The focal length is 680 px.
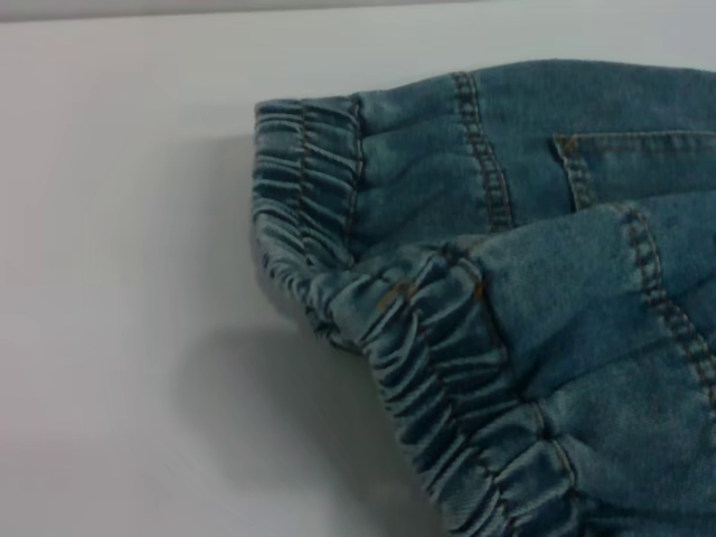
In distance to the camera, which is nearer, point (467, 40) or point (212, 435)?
point (212, 435)

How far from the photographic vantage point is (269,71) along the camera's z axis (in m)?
0.306

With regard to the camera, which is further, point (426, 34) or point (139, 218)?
point (426, 34)

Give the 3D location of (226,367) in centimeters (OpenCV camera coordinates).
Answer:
(-4.2, 3.3, 23.2)

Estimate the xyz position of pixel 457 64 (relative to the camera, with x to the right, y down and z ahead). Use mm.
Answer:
(50, -98, 324)

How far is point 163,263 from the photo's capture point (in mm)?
250

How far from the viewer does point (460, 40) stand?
333 millimetres

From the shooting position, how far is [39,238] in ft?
0.818

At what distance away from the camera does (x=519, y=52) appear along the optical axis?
33.4 centimetres

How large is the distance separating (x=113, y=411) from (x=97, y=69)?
15.4 centimetres

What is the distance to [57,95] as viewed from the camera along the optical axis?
0.937 feet

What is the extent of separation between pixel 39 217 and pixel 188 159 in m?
0.060

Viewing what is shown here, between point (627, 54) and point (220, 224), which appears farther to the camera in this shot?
point (627, 54)

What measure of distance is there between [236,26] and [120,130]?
8.0 cm

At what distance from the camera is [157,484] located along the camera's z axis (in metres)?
0.214

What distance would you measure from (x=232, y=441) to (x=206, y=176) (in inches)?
4.23

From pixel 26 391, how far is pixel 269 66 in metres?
0.171

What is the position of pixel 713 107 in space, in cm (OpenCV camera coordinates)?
(16.5, -7.5, 31.3)

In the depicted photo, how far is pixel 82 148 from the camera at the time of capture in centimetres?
27.3

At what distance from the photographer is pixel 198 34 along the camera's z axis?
0.313m

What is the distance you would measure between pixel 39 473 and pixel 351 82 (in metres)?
0.202
